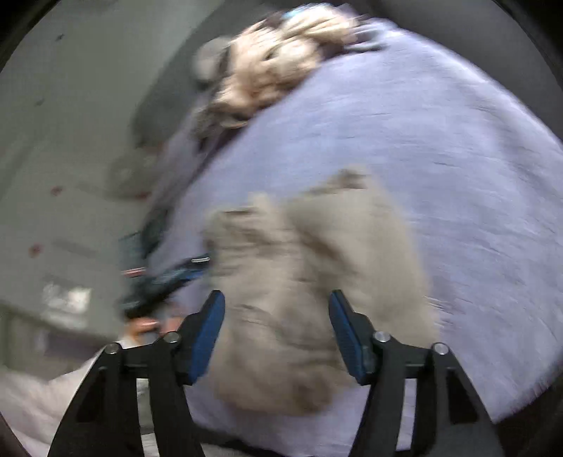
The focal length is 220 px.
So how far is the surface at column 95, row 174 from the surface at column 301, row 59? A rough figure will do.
2417 mm
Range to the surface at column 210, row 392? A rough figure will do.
372 mm
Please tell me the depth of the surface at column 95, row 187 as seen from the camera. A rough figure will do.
1744 mm
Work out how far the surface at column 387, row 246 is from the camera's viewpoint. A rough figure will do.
243 mm
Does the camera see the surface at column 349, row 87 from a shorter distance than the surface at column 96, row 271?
Yes
